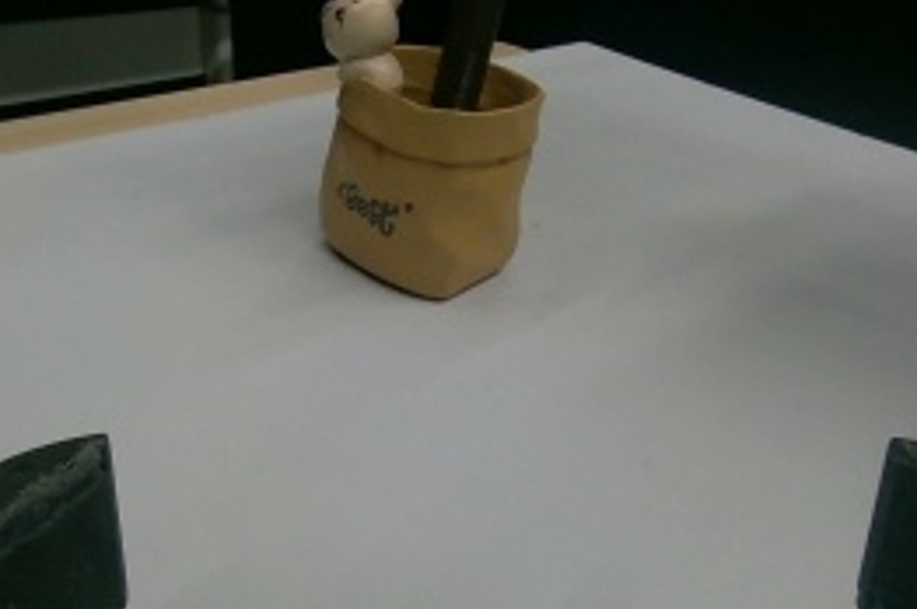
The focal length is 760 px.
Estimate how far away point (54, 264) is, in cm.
29.8
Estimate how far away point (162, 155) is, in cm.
38.8
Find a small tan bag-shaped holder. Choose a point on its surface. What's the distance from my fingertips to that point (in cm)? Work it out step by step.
Where the fingertips would meet: at (492, 456), depth ≈ 11.2 cm
Small tan bag-shaped holder: at (425, 166), depth ≈ 27.3 cm
Forward = object depth - fingertip depth = 27.3 - 11.2 = 16.1 cm
Right of the fingertips ≈ -0.9 cm
Down from the fingertips ≈ -9.5 cm
Distance = sqrt(forward^2 + right^2 + down^2) = sqrt(16.1^2 + (-0.9)^2 + (-9.5)^2) = 18.7 cm
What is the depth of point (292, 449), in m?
0.231
